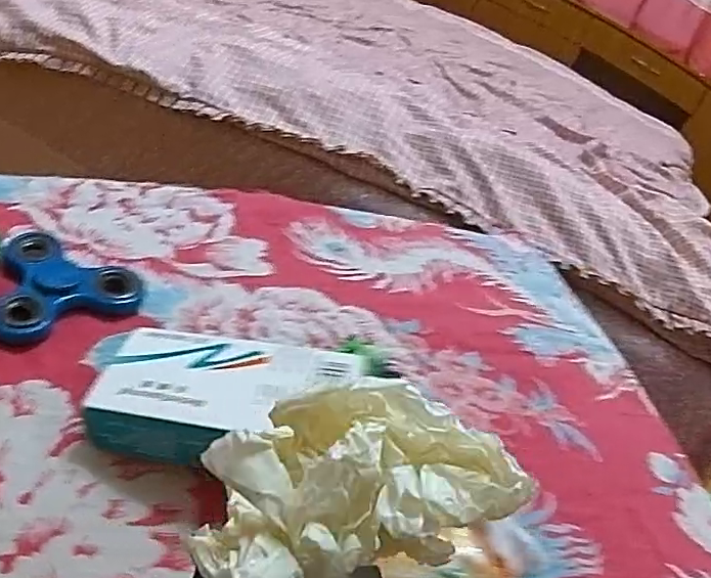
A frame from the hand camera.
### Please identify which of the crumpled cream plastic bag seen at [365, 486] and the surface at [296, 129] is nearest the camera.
crumpled cream plastic bag seen at [365, 486]

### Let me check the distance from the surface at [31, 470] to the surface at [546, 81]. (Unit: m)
1.683

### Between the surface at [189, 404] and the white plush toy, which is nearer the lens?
white plush toy not visible

